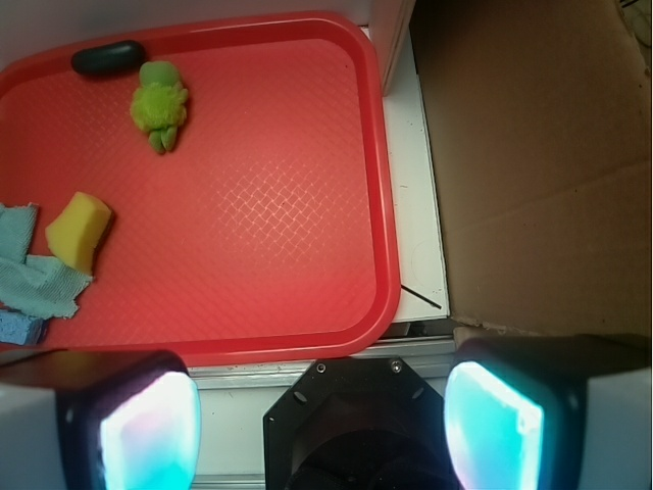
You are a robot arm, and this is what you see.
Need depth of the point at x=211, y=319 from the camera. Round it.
33cm.
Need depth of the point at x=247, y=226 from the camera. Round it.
33cm.
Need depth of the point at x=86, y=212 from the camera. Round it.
31cm.
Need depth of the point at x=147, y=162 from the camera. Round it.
34cm.
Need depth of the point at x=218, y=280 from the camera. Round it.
33cm.
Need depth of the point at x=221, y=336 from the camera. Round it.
33cm.
